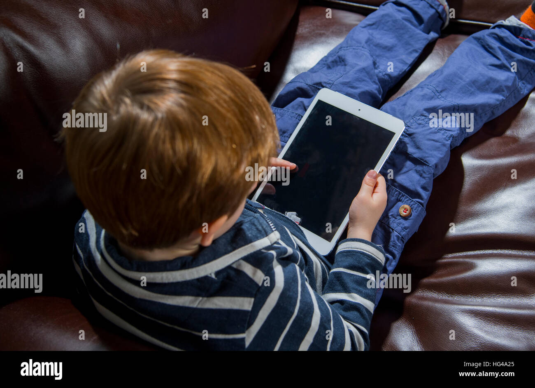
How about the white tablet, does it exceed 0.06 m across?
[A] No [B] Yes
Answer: B
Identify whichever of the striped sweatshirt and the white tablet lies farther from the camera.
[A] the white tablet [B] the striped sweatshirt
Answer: A
